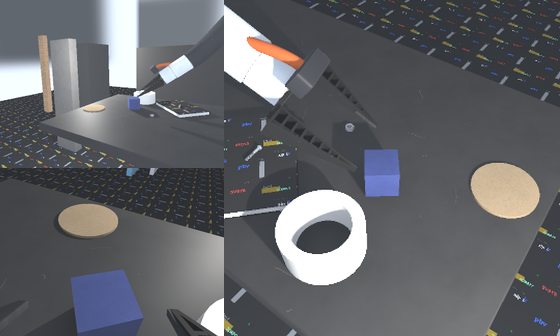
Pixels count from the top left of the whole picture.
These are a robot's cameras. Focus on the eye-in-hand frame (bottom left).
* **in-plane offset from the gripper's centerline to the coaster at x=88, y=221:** Left 4 cm, then up 6 cm.
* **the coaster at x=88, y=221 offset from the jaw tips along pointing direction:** 19 cm.
